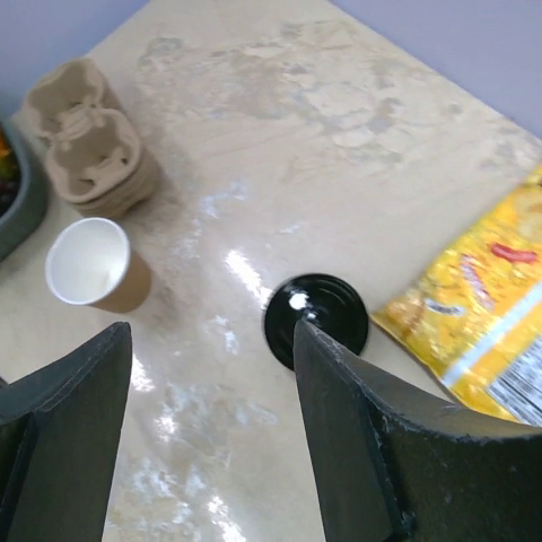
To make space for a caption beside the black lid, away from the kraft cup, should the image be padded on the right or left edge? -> right
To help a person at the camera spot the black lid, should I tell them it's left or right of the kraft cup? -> right
